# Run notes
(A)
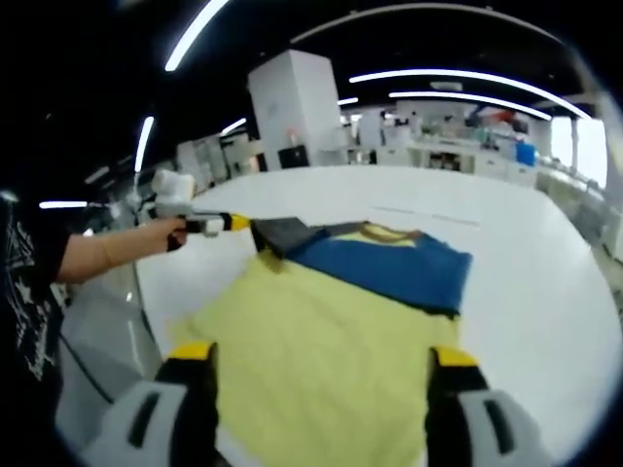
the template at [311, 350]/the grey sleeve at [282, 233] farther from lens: The grey sleeve
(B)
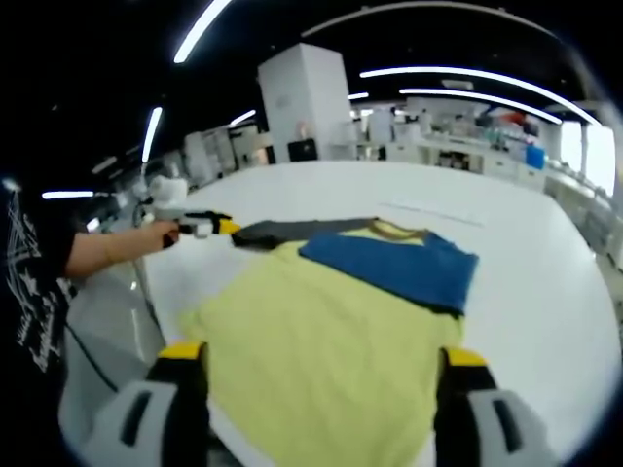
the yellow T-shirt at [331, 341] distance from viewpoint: 22.2 centimeters
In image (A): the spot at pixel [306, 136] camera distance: 251.4 centimeters
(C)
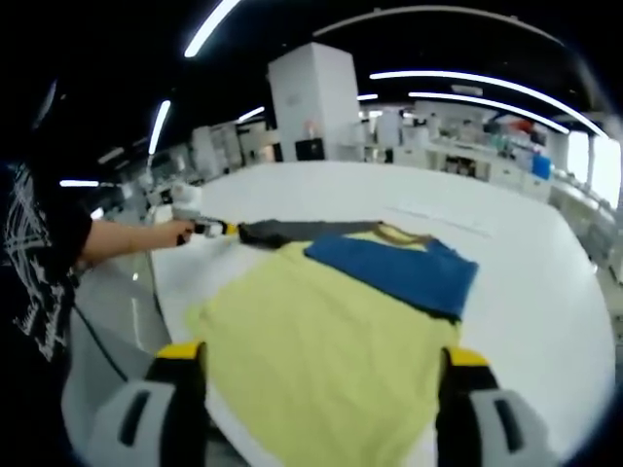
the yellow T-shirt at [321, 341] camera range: 23.4 centimeters
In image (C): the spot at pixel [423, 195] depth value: 60.6 centimeters
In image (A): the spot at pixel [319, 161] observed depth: 277.9 centimeters
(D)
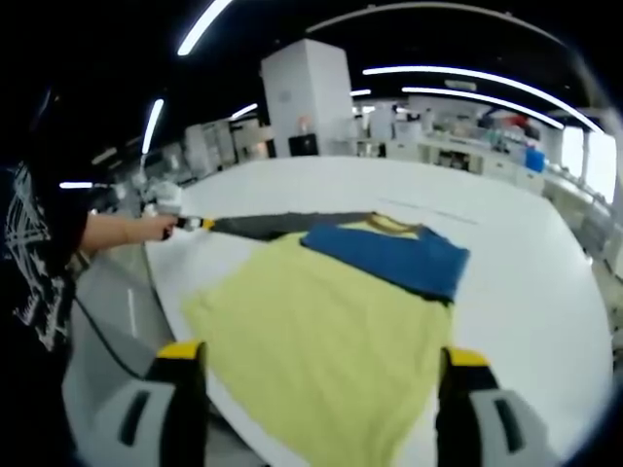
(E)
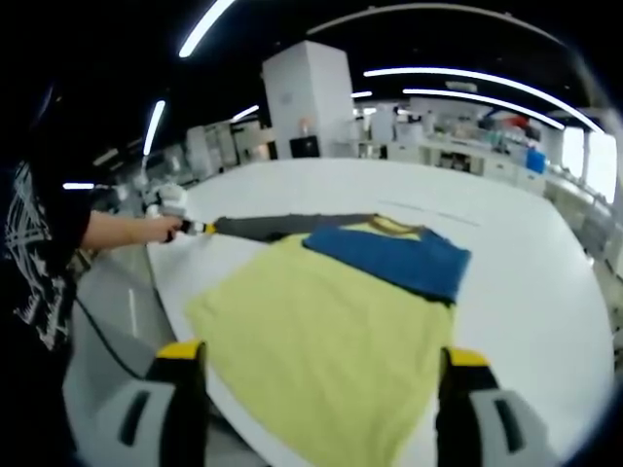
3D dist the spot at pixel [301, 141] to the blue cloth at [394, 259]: 269.8 centimeters
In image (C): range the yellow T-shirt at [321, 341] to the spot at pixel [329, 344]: 1.1 centimeters
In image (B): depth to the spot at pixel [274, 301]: 29.1 centimeters
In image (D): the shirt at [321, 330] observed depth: 23.9 centimeters
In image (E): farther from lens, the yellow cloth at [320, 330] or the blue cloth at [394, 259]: The blue cloth
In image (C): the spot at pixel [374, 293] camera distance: 28.9 centimeters
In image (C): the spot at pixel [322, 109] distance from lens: 230.8 centimeters
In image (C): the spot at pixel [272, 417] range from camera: 15.7 centimeters
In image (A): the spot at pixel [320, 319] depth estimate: 25.0 centimeters
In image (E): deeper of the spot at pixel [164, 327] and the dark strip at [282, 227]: The dark strip at [282, 227]
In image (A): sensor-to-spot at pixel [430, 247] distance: 32.6 centimeters
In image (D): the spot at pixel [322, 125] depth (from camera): 249.3 centimeters
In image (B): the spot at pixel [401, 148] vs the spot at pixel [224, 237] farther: The spot at pixel [401, 148]
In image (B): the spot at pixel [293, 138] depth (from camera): 271.9 centimeters
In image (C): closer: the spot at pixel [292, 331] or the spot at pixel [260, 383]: The spot at pixel [260, 383]
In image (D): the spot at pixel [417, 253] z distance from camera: 32.6 centimeters
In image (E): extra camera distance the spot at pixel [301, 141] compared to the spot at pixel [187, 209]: 165.4 centimeters
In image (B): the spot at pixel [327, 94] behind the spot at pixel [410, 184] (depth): 172.5 centimeters
